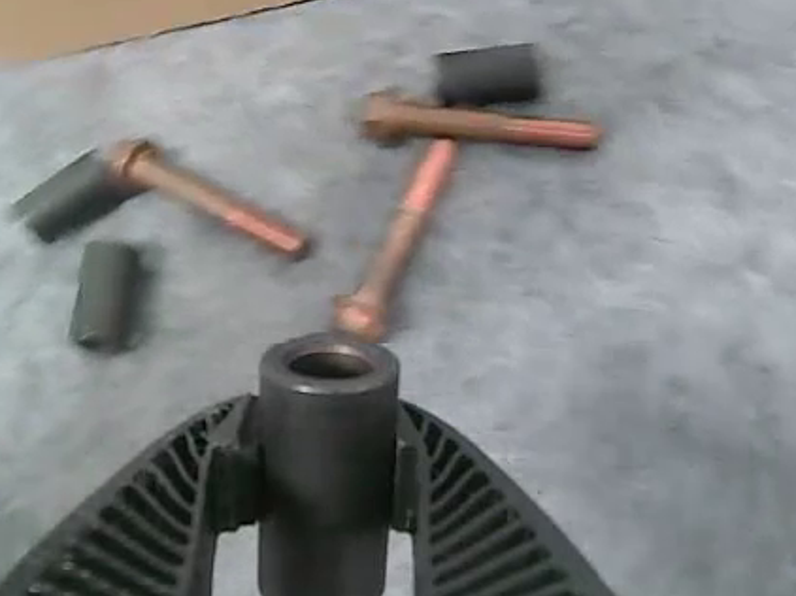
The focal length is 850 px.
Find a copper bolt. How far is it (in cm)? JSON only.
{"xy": [391, 117], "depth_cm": 27.6}
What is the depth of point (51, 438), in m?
0.26
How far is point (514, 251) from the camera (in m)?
0.26
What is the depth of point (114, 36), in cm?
31.9
